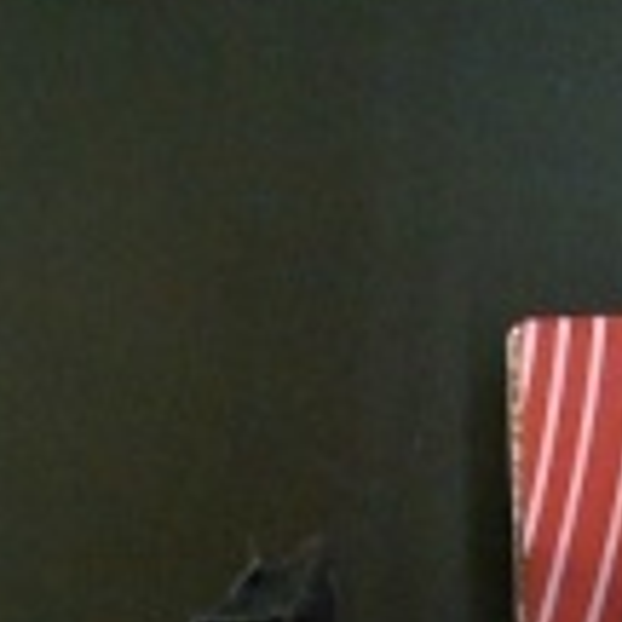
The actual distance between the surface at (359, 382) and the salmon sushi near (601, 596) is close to 6 cm.
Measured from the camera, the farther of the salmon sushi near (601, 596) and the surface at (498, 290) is the surface at (498, 290).
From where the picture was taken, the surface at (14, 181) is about 21 cm away.
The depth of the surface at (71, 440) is 20 cm.
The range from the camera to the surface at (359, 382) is 18 cm.
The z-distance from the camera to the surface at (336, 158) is 18 cm.
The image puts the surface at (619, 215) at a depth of 17 cm.
